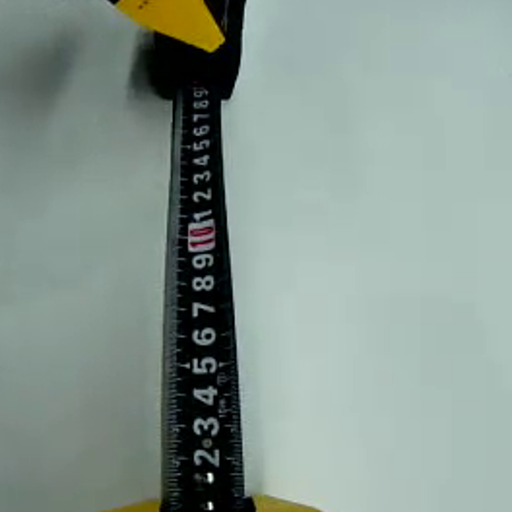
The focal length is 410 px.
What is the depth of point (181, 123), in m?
0.179
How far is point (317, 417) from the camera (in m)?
0.138
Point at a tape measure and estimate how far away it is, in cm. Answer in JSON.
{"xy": [206, 491], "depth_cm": 11.0}
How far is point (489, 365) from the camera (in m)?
0.144
